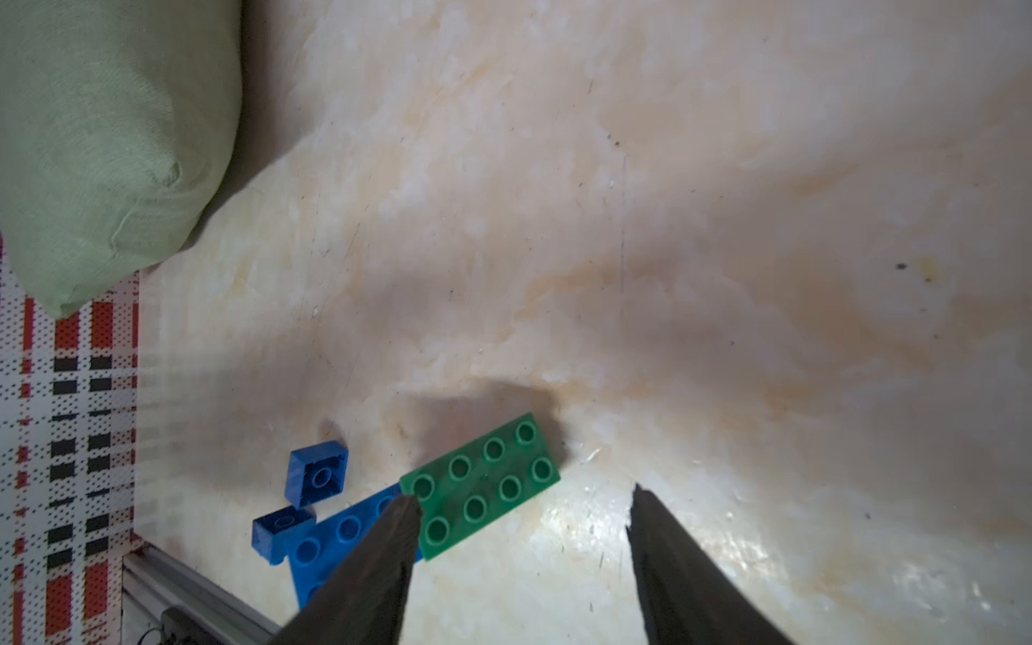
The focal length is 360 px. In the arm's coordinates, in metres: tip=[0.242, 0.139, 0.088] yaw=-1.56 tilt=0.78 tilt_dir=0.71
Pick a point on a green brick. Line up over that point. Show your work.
Green brick: at (481, 487)
Where the gripper would land: (618, 454)
Offset right in the image ≈ -0.047 m
Offset up in the image ≈ -0.010 m
Image right, in the arm's axes = (cos(yaw), sin(yaw)) = (cos(-1.56), sin(-1.56)) = (0.011, -1.000)
Image up, in the arm's axes = (-sin(yaw), cos(yaw)) = (1.000, 0.011)
Move = offset right × image right + offset up × image up = -0.047 × (0.011, -1.000) + (-0.010) × (1.000, 0.011) = (-0.011, 0.047) m
New position = tip + move = (0.242, 0.139) + (-0.011, 0.047) = (0.231, 0.186) m
Length of the move = √((-0.011)² + 0.047²) = 0.048 m
Already lined up (within 0.02 m)? 0.048 ≥ 0.02, so no
